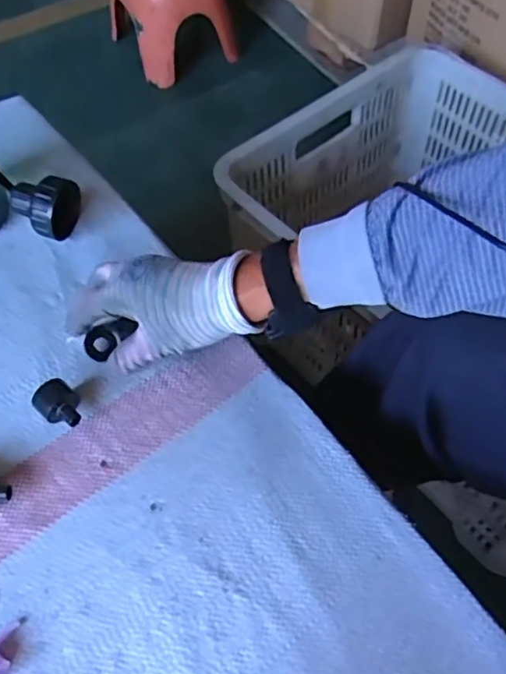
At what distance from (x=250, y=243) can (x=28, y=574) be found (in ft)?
1.902

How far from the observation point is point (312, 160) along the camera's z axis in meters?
0.932

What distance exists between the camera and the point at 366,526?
0.422 metres

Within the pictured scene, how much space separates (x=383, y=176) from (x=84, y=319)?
0.753 meters

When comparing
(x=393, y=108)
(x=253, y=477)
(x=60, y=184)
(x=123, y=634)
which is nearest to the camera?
(x=123, y=634)

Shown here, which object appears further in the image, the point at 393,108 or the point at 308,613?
the point at 393,108

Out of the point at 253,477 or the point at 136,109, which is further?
the point at 136,109

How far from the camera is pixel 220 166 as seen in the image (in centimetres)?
79.2

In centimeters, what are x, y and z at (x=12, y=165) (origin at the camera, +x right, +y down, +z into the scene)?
(-27.0, -19.0, 68.7)

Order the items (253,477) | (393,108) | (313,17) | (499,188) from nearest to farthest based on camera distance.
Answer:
(499,188) → (253,477) → (393,108) → (313,17)

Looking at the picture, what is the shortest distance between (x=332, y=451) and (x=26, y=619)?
0.245 metres

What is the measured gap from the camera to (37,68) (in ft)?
5.285

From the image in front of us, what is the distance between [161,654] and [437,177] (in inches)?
13.80

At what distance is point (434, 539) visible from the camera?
0.816m

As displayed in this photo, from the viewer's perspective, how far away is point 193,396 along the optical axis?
488mm

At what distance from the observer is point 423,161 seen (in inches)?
42.87

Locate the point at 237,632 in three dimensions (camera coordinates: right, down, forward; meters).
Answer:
(-0.010, 0.194, 0.385)

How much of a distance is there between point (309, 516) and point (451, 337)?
0.531 feet

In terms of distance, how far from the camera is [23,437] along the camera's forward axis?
475 mm

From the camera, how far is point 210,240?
1181 mm

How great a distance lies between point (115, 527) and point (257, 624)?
12.2 centimetres

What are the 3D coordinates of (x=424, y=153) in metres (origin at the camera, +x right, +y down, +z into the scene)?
(0.298, -0.316, 1.082)

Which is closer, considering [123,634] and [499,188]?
[499,188]
